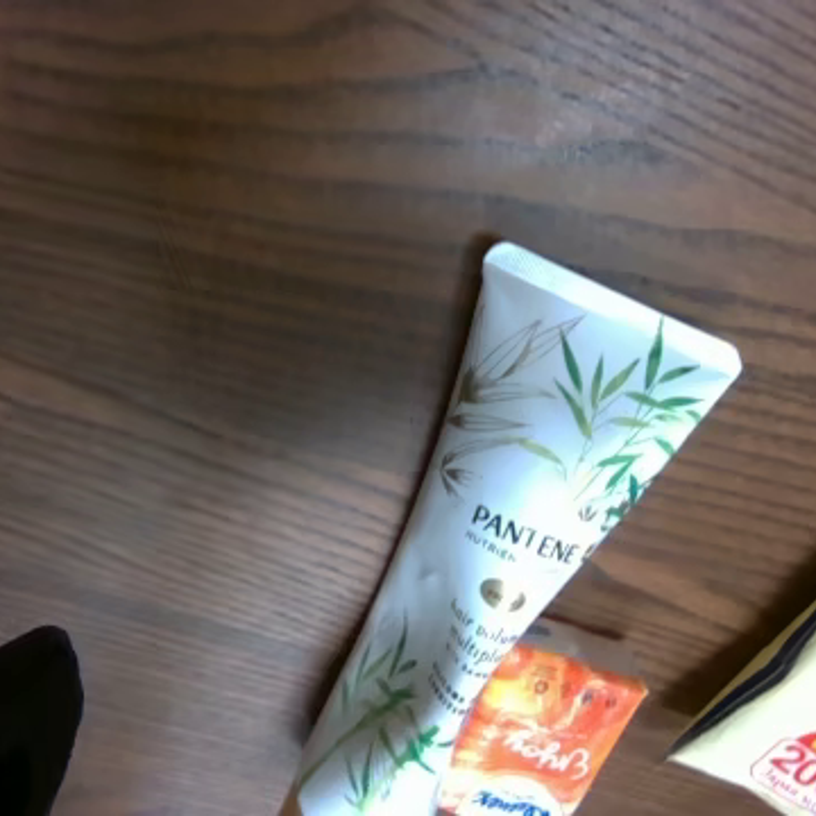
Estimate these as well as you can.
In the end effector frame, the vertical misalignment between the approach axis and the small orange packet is 4.5 inches down.
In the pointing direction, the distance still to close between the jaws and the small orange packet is 3.9 inches.
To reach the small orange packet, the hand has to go right.
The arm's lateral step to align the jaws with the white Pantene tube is 1.5 inches right.
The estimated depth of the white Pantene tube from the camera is 7.7 inches.
